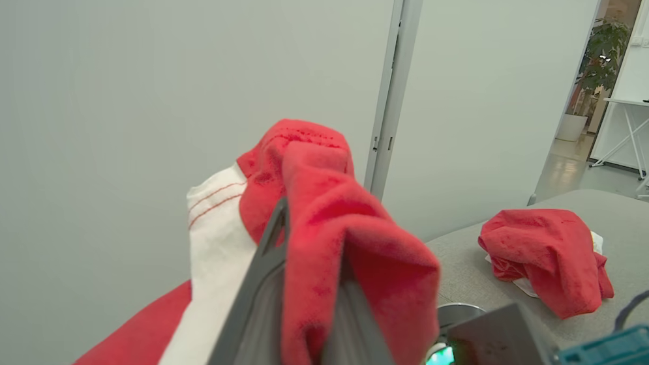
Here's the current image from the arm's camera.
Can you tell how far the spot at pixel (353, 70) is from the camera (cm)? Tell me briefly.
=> The spot at pixel (353, 70) sits about 68.3cm away.
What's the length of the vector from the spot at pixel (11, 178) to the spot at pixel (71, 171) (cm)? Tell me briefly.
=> About 7.3cm apart.
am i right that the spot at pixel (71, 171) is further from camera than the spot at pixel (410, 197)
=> no
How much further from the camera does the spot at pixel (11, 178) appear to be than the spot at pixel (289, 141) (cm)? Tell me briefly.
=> Around 26.7cm deeper.
